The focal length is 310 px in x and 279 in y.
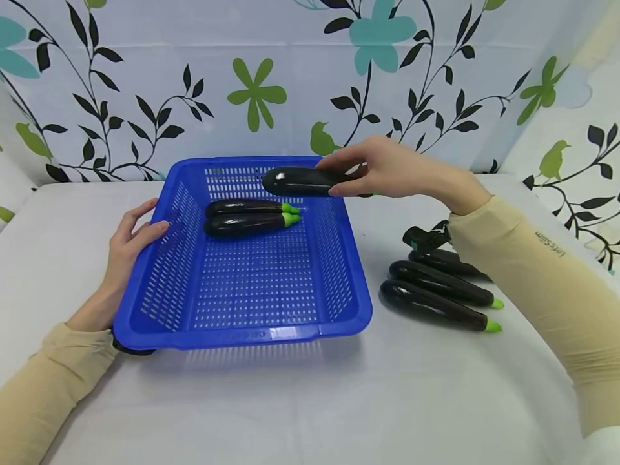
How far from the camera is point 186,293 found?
1.420 ft

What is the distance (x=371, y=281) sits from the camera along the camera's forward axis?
18.68 inches

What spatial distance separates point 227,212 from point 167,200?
0.110 meters

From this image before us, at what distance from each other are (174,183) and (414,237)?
0.360 m

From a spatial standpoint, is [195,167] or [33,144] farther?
[33,144]

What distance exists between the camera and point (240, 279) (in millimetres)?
467

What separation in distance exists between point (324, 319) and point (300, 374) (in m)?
0.082

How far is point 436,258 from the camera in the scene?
49.1 centimetres

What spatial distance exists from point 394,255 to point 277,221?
207mm

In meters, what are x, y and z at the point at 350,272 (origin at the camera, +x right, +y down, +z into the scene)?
(0.048, 0.052, 0.369)

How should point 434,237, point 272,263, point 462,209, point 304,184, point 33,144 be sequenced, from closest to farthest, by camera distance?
point 462,209 → point 434,237 → point 304,184 → point 272,263 → point 33,144

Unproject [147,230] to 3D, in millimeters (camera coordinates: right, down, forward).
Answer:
(-202, -2, 381)

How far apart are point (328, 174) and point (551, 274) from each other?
0.885ft

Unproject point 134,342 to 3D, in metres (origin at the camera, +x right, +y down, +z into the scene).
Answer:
(-0.175, 0.122, 0.308)

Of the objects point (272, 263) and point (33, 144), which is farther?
point (33, 144)

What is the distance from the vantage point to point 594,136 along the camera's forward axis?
547mm

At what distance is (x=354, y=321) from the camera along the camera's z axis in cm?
32.5

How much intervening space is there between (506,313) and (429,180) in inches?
10.72

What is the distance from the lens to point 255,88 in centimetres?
53.2

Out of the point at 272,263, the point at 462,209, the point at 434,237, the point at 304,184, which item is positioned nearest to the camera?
the point at 462,209

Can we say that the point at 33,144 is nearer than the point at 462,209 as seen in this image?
No

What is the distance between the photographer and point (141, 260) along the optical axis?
1.189 ft

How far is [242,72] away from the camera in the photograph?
1.676 feet
